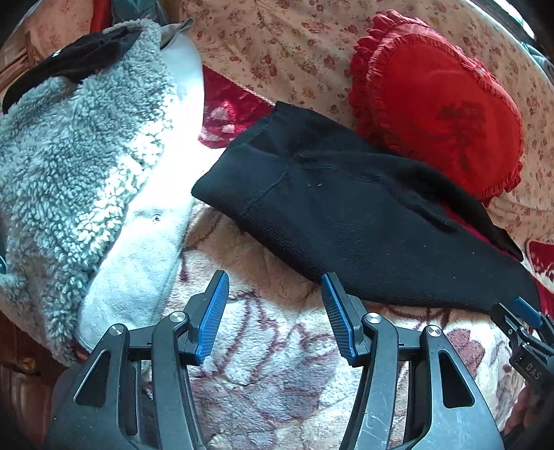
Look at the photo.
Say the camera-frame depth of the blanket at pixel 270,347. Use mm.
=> 135 millimetres.
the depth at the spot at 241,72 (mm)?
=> 380 millimetres.
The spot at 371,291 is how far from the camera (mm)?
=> 145 millimetres.
